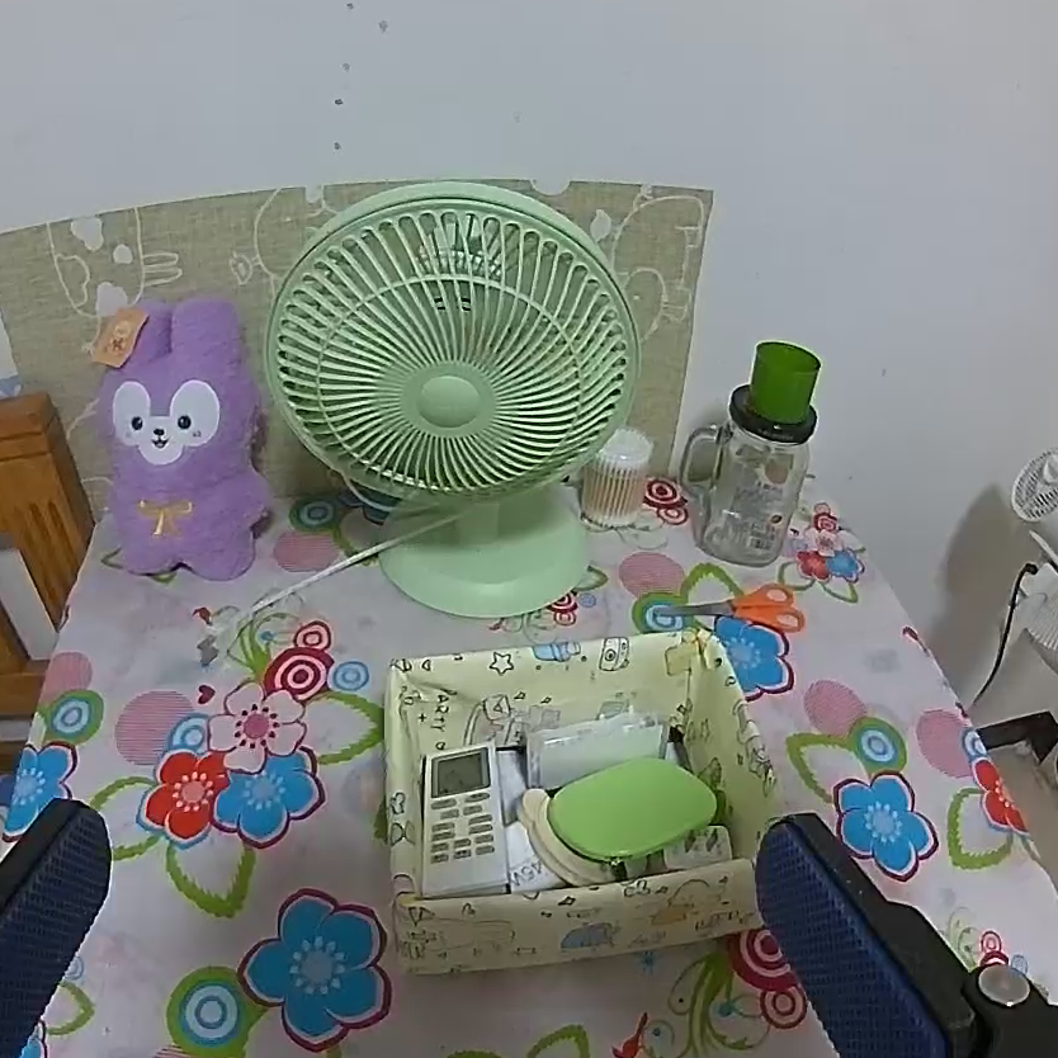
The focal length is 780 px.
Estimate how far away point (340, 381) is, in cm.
42.5
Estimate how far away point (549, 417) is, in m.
0.431
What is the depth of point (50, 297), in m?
0.555
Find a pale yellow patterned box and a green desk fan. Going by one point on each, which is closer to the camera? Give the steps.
Pale yellow patterned box: pixel (444, 703), depth ~ 45.0 cm
Green desk fan: pixel (452, 348), depth ~ 39.6 cm
Comparison: 39.6 < 45.0
Closer to the camera: green desk fan
